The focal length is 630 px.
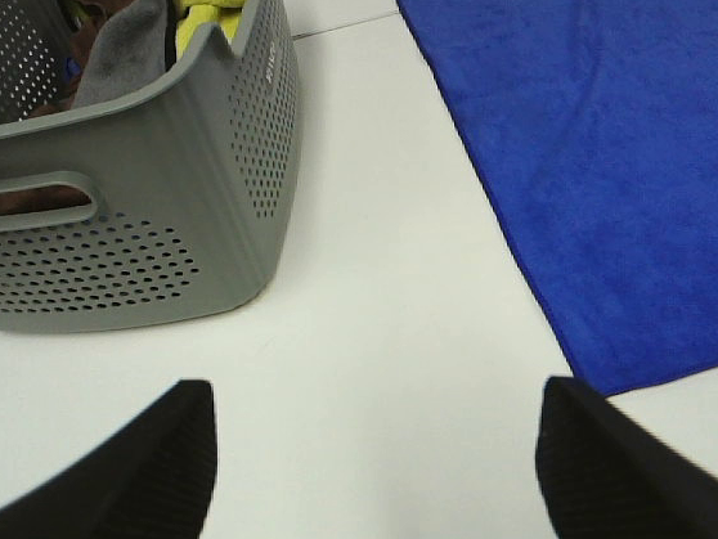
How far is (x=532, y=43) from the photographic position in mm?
603

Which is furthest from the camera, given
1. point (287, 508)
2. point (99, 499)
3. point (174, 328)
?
point (174, 328)

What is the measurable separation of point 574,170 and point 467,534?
28.7 cm

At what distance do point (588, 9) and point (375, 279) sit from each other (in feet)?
1.23

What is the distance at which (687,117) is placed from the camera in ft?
1.66

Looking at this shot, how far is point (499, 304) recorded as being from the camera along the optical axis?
1.409 ft

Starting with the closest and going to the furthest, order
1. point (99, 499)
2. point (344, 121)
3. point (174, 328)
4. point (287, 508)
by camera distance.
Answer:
point (99, 499), point (287, 508), point (174, 328), point (344, 121)

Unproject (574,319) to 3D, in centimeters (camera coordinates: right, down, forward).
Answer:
(14.0, 3.3, 41.0)

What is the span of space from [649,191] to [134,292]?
0.37 metres

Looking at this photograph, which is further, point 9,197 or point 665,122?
point 665,122

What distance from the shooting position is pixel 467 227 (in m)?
0.48

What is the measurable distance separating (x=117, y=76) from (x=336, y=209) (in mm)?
190

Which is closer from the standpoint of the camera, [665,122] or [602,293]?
[602,293]

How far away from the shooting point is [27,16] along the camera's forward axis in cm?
57.1

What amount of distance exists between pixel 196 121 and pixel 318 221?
17.8 cm

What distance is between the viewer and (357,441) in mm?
385

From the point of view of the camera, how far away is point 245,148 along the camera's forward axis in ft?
1.35

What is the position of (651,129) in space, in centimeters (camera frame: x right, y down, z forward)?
(23.5, -11.3, 50.5)

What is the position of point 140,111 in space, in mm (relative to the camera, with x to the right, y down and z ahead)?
(-106, -77, 313)

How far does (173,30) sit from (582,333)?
0.37 meters

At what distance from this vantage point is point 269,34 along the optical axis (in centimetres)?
47.9

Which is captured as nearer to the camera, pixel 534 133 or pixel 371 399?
pixel 371 399

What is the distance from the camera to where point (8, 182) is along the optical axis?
33.9 centimetres
